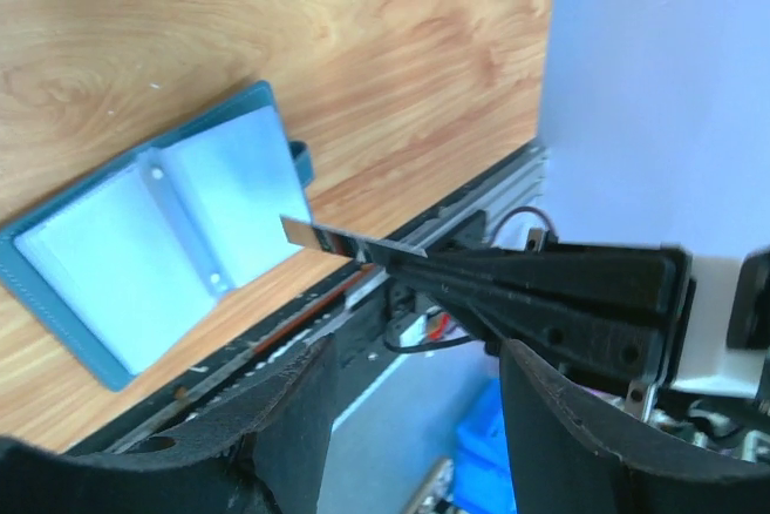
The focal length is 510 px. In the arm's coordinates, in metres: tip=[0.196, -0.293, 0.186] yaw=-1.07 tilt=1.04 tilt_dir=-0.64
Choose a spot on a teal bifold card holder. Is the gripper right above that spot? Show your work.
Teal bifold card holder: pixel (122, 258)
Where the gripper would land: (102, 219)
Offset right in the picture ≈ 0.004 m
Offset up in the picture ≈ -0.022 m
Picture right, in the arm's axes = (cos(yaw), sin(yaw)) = (cos(-1.07), sin(-1.07)) = (0.480, -0.877)
Picture up, in the arm's axes = (-sin(yaw), cos(yaw)) = (0.877, 0.480)
Move = offset right · picture right + offset up · picture up = 0.004 · (0.480, -0.877) + (-0.022) · (0.877, 0.480) = (-0.017, -0.014) m
Goal = tip + move = (0.196, -0.293) + (-0.017, -0.014) = (0.179, -0.307) m
Length of the move = √((-0.017)² + (-0.014)²) = 0.022 m
Lined up (within 0.02 m)? 0.022 ≥ 0.02, so no
